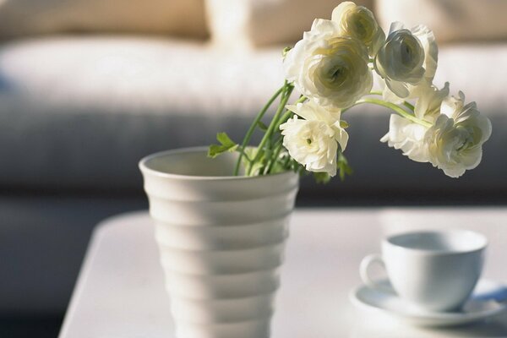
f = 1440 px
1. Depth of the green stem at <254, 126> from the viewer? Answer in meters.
Roughly 1.168 meters.
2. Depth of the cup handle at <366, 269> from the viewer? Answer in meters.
Roughly 1.350 meters.
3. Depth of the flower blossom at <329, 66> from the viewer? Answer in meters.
Roughly 1.042 meters.
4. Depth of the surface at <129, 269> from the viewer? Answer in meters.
Roughly 1.459 meters.
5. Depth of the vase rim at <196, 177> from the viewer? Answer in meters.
Roughly 1.162 meters.
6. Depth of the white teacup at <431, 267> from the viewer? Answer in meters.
Roughly 1.270 meters.
